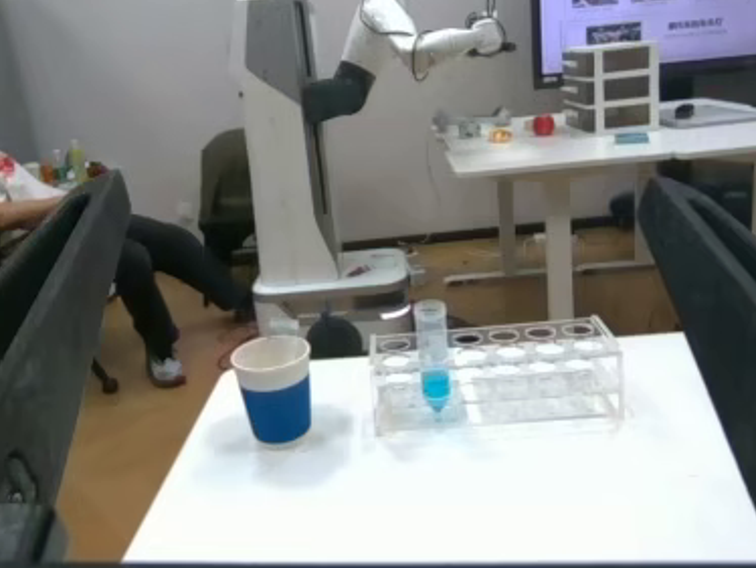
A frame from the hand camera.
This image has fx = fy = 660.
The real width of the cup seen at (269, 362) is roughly 2.6 inches.
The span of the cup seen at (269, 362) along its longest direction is 4.1 inches.
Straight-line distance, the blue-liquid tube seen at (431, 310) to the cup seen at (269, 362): 6.6 inches.
